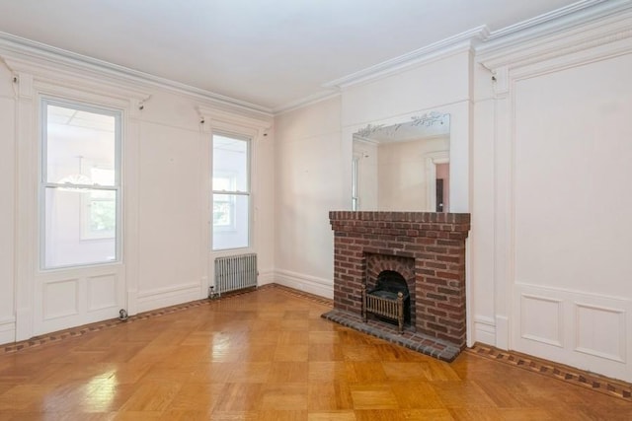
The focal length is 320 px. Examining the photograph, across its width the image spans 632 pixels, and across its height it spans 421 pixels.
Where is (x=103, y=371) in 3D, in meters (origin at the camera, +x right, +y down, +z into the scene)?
(-1.69, 1.28, 2.52)

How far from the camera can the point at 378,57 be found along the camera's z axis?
3295 mm

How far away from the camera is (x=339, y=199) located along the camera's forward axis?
430 cm

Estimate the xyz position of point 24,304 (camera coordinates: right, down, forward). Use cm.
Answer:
(-282, 91, 306)

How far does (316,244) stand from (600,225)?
10.2 ft

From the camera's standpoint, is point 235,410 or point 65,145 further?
point 65,145

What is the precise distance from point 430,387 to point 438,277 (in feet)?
3.31

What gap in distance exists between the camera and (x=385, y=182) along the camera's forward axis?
11.7 ft

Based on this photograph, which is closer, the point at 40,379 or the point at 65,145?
the point at 40,379

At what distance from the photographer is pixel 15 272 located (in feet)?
9.95

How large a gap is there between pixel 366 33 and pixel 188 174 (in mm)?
2809

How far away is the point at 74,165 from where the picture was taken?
11.3 feet

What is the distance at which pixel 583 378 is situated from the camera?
2418mm

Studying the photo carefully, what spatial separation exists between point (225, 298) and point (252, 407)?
255cm

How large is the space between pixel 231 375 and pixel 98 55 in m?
3.38

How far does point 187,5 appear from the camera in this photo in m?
2.45

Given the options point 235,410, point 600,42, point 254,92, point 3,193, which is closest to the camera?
point 235,410

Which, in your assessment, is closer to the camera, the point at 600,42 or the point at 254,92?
the point at 600,42

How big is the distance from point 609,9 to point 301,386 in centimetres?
359

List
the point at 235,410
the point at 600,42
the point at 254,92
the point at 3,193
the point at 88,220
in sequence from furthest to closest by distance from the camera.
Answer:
1. the point at 254,92
2. the point at 88,220
3. the point at 3,193
4. the point at 600,42
5. the point at 235,410

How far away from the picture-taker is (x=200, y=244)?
4371 millimetres

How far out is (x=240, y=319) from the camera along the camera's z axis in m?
3.65

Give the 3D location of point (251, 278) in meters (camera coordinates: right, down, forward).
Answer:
(-1.00, 1.05, 4.89)
